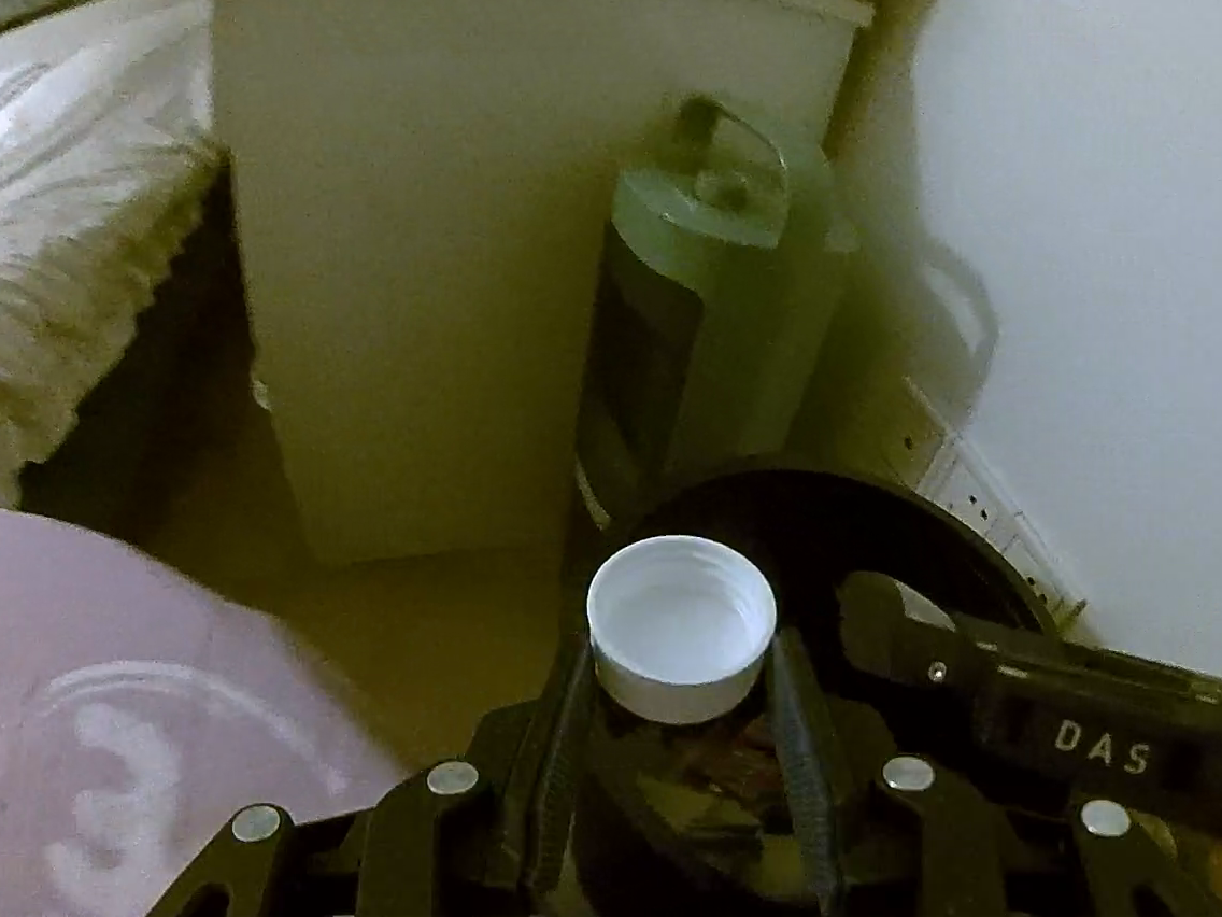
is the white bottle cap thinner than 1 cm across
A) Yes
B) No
B
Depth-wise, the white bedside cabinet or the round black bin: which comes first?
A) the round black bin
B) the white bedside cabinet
A
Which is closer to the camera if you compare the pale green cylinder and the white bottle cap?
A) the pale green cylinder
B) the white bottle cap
B
